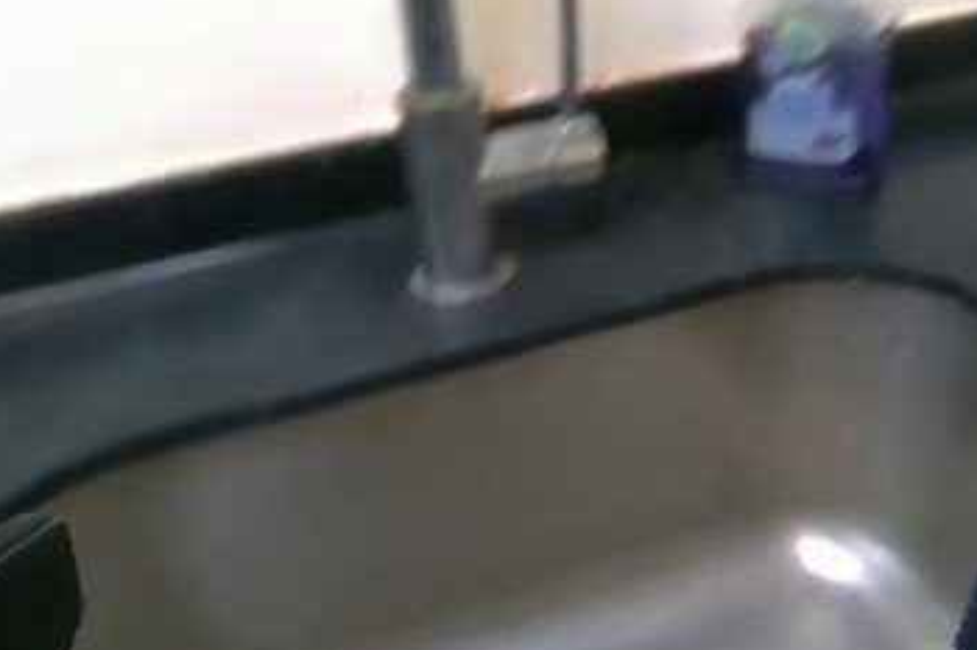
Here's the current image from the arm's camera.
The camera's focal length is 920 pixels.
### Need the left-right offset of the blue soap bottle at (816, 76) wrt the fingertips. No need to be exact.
Compared with the fingertips, the blue soap bottle at (816, 76) sits off to the side by 6 in right.

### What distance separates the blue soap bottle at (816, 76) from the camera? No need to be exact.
From the viewpoint of this photo, the blue soap bottle at (816, 76) is 18 in away.

